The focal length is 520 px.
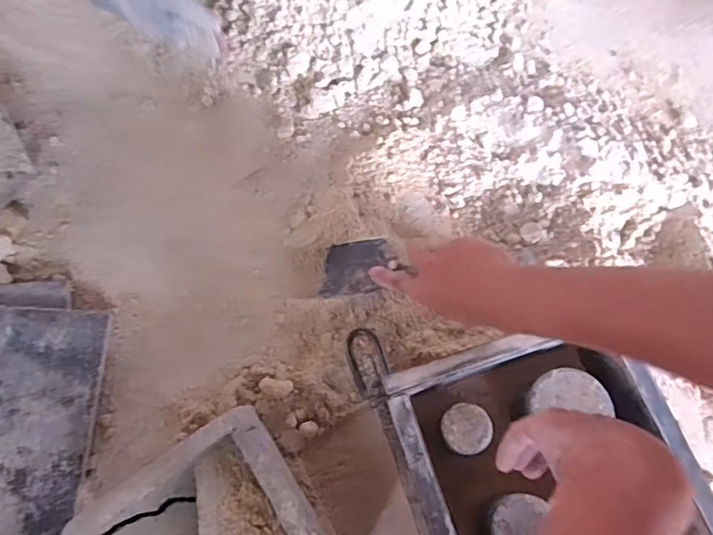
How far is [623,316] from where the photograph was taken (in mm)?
345

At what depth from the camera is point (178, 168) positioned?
71.1 centimetres

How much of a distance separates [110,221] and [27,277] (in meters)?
0.12

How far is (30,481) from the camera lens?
544 mm

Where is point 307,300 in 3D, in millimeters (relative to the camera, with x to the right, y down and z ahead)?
(-59, 40, 635)

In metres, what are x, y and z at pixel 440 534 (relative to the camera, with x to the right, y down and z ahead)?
(0.071, 0.226, 0.439)

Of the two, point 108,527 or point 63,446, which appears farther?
point 63,446

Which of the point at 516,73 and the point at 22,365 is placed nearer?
the point at 22,365

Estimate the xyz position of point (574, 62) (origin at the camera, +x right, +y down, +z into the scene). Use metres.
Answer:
(0.320, -0.301, 0.762)

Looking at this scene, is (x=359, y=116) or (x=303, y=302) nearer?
(x=303, y=302)

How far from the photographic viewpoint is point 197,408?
595 mm

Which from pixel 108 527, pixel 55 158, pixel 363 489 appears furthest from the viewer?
pixel 55 158

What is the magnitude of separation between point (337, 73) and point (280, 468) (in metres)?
0.53

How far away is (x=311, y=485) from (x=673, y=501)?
15.04 inches

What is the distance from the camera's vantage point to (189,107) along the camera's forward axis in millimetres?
732

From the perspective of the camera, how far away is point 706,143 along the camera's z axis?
2.344 feet

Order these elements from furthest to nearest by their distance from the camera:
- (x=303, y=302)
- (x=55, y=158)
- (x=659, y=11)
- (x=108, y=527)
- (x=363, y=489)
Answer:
(x=659, y=11) → (x=55, y=158) → (x=303, y=302) → (x=363, y=489) → (x=108, y=527)

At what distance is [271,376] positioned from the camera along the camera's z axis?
0.60 m

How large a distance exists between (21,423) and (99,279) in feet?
0.60

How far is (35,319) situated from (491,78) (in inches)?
25.98

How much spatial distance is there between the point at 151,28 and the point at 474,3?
0.46 m

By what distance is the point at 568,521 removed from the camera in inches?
10.02

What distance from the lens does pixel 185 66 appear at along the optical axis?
0.74 metres
